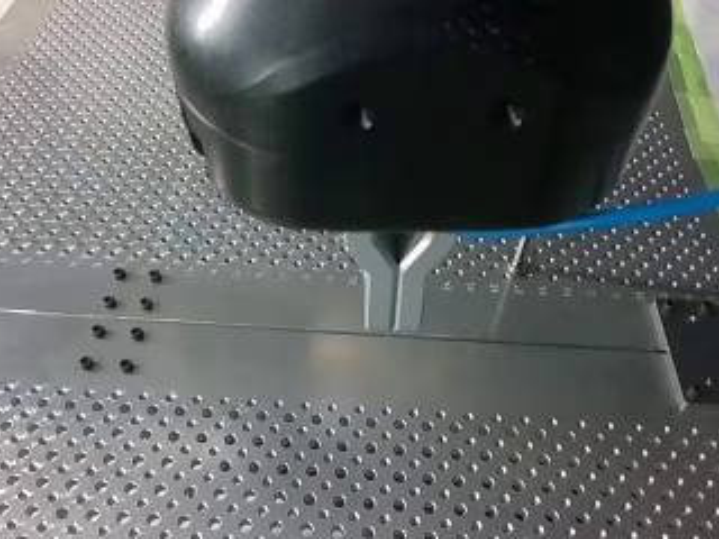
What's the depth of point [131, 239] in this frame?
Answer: Roughly 23.7 inches.
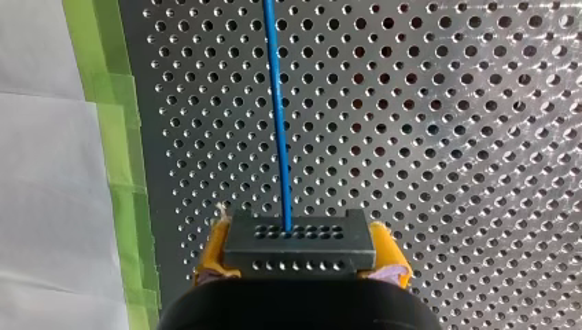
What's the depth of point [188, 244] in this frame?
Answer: Roughly 16.7 inches.
